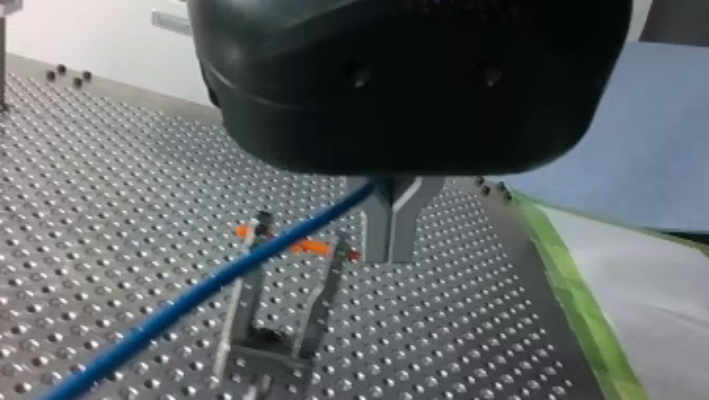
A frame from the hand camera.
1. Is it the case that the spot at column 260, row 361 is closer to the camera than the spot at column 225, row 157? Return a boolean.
True
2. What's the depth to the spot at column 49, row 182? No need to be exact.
Roughly 19 in.
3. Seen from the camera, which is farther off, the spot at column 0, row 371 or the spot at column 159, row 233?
The spot at column 159, row 233.
